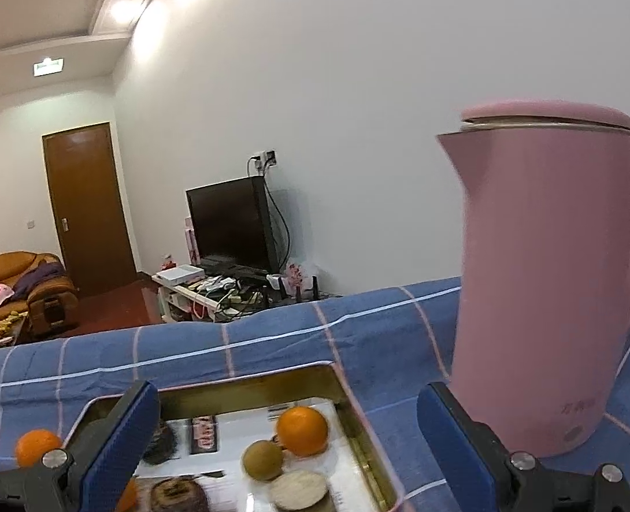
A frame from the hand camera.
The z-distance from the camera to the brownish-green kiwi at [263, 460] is 19.3 cm.
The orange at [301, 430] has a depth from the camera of 21.4 cm.
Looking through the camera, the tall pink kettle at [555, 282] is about 15.5 cm away.
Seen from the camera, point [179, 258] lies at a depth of 288.2 cm.
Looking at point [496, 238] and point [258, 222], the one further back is point [258, 222].
